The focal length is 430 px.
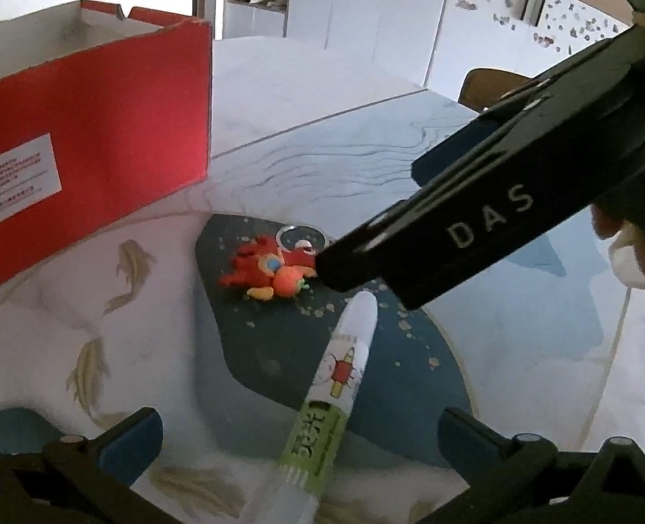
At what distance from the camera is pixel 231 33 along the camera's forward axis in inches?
107.06

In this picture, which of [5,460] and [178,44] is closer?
[5,460]

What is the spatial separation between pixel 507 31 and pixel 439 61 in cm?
40.1

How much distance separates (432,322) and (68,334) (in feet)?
0.595

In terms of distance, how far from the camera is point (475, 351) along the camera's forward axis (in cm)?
20.4

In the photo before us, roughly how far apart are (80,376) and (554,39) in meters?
2.022

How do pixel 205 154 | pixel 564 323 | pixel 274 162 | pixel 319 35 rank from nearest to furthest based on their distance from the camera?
pixel 564 323
pixel 205 154
pixel 274 162
pixel 319 35

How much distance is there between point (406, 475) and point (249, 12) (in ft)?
9.899

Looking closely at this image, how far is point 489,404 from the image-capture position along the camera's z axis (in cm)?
18.1

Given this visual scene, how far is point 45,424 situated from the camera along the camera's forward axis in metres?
0.141

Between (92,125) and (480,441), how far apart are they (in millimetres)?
214

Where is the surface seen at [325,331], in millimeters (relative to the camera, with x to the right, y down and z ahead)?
(2, 33, 200)

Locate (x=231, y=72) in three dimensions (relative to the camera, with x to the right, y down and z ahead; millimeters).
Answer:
(-98, -215, 439)

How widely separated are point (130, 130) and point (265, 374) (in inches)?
5.78

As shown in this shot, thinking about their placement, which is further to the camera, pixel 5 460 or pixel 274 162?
pixel 274 162

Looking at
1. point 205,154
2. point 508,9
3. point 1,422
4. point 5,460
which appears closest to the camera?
point 5,460

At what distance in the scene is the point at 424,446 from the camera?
0.162m

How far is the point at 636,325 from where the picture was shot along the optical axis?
23.9 centimetres

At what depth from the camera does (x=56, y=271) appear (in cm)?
20.2

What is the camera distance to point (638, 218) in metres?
0.095

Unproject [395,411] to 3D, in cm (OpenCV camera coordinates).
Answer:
(3.2, 6.3, 17.3)

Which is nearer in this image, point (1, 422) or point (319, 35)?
point (1, 422)

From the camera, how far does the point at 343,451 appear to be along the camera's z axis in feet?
0.513
